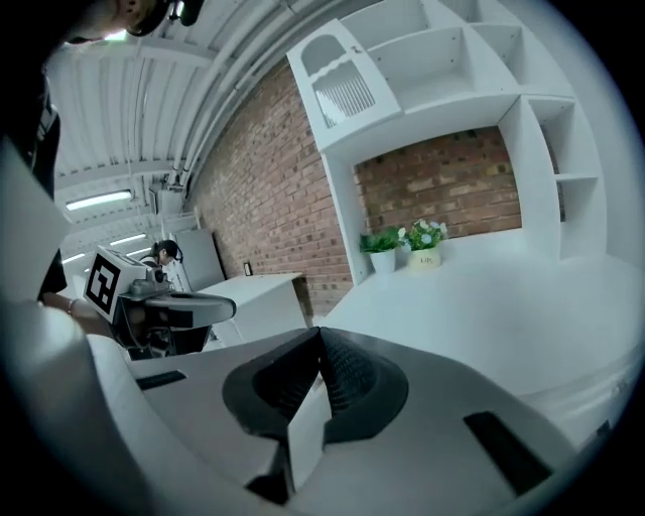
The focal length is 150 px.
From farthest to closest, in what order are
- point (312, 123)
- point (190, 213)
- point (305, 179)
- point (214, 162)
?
point (190, 213) > point (214, 162) > point (305, 179) > point (312, 123)

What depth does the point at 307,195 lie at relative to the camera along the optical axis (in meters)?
0.931

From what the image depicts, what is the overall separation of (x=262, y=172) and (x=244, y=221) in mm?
539

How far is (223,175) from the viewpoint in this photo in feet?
4.820

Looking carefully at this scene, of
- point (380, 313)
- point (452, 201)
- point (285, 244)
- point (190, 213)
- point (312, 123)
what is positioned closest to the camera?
point (380, 313)

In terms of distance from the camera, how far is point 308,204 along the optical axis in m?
0.946

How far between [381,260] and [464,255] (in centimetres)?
35.8

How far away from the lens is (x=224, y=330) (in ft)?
2.900

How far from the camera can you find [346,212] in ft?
1.813

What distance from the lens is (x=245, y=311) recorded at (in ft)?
2.454

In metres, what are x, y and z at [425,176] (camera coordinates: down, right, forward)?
(-0.355, 0.463, 0.562)

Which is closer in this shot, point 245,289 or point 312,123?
point 312,123

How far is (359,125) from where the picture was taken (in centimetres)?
37.8

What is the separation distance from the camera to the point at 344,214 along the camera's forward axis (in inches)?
21.21

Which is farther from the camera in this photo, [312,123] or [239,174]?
[239,174]

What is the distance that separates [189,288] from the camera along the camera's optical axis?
1564 millimetres

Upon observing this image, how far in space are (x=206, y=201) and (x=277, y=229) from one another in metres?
1.741

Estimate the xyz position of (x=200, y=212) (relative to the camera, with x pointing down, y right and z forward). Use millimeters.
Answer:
(-769, -2148, 2196)

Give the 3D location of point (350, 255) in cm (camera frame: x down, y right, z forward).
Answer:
(-0.2, 10.0, 54.2)

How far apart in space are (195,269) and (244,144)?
1.629 metres

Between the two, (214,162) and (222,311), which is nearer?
(222,311)

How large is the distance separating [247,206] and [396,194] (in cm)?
126.7

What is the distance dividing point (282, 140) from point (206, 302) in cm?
117.6
